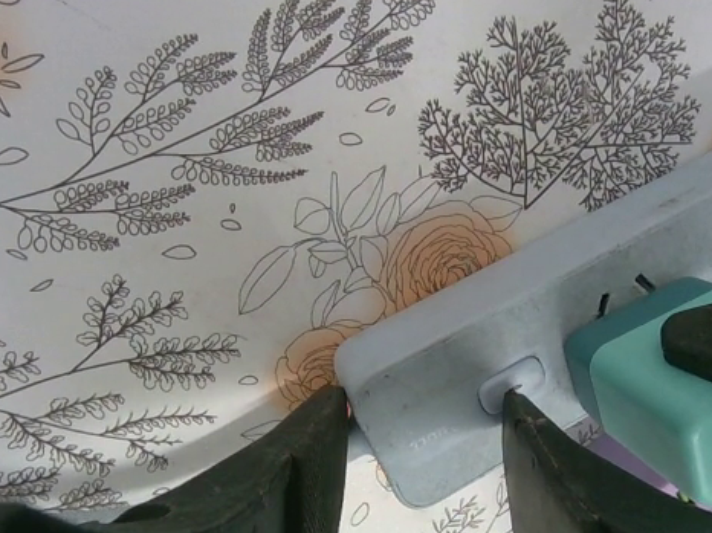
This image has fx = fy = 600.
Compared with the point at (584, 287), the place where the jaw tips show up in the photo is lower.
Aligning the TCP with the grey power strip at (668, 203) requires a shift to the right.
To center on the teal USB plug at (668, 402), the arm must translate right.
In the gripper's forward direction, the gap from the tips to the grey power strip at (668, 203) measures 1.7 in.
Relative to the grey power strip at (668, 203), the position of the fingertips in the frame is lower.
